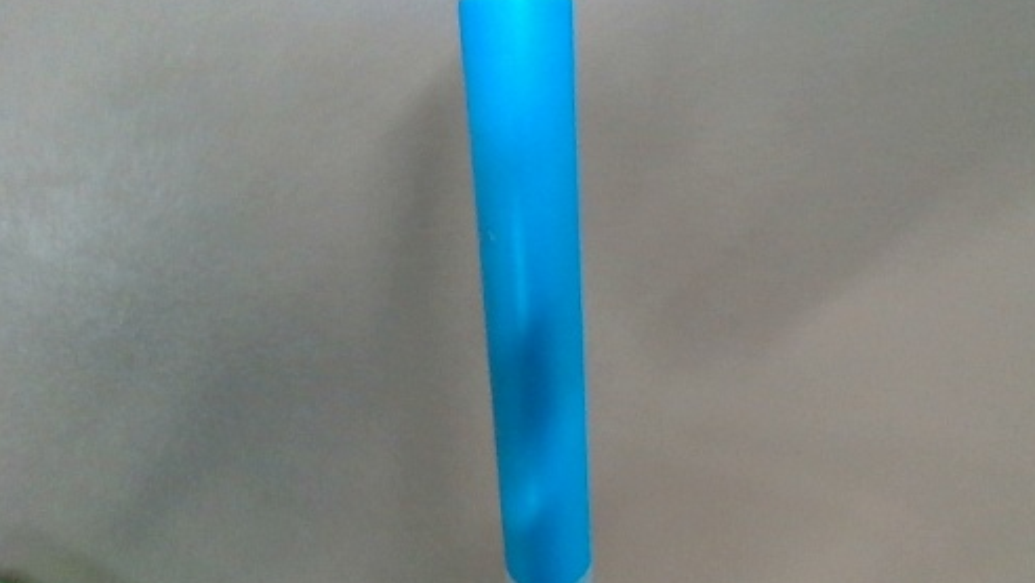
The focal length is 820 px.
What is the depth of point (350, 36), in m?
0.181
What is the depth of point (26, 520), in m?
0.232
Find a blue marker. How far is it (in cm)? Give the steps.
Pixel: (529, 354)
Edges: (487, 348), (586, 345)
Apparent size = √((586 - 487)² + (348 - 345)²) = 99 px
True size ≈ 1.5 cm
Depth = focal length · true size / apparent size = 820 · 1.5 / 99 = 12.4 cm
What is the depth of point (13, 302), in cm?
20.0
